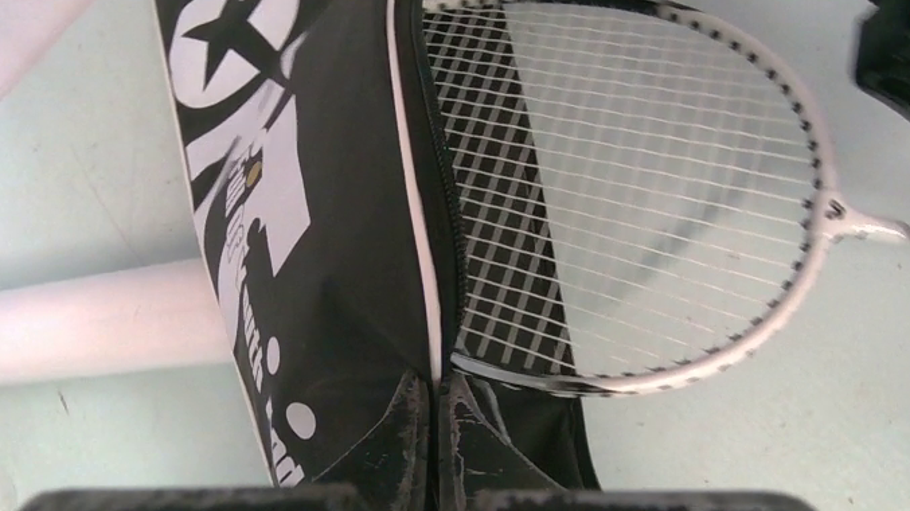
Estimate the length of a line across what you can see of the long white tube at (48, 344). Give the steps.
Real size ~ 6.1 cm
Endpoints: (42, 285), (52, 378)
Size in the image = sqrt((52 - 42)**2 + (378 - 285)**2) = 94 px
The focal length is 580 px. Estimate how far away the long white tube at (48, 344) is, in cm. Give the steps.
Depth = focal length * real size / size in the image = 580 * 6.1 / 94 = 37.6 cm
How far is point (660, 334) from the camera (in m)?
0.306
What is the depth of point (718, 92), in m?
0.314
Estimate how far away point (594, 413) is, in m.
0.310
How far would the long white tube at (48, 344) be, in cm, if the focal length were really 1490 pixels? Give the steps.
Depth = focal length * real size / size in the image = 1490 * 6.1 / 94 = 96.7 cm
